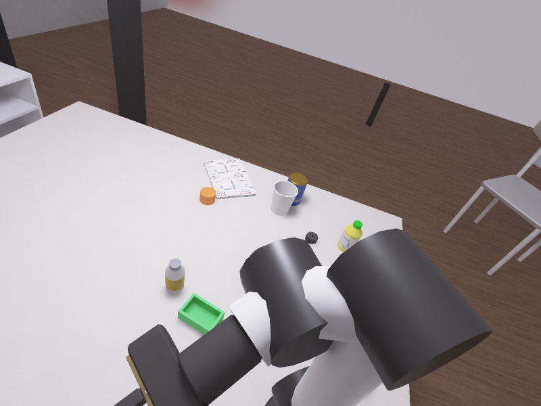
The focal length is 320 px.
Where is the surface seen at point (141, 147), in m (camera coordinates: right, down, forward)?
(-0.524, -0.224, 1.285)

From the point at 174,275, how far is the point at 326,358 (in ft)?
1.67

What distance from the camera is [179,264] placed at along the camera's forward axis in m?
0.80

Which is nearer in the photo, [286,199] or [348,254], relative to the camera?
[348,254]

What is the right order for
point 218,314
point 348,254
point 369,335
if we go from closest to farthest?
point 369,335 → point 348,254 → point 218,314

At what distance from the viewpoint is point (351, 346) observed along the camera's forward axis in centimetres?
34.0

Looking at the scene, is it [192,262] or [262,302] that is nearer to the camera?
[262,302]

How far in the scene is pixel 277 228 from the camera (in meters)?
1.11

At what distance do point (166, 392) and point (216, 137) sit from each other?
2382 millimetres

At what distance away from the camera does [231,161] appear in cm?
133.0

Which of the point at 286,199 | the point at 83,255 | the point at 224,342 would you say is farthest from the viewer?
the point at 286,199

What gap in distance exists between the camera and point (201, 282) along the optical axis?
0.89 m

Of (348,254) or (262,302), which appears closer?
(348,254)

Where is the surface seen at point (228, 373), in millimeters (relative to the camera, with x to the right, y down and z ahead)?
(-45, 181, 335)

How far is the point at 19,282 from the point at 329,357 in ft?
2.62

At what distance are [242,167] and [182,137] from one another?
1348 mm

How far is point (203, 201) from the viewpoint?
43.75 inches

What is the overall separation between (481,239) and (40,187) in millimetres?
2673

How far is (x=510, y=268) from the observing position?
2.16m

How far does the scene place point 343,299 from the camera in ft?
1.03

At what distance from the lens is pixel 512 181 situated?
6.921 feet

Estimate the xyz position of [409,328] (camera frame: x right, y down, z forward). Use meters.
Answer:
(0.115, 0.104, 0.261)

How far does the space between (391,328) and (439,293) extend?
53 millimetres
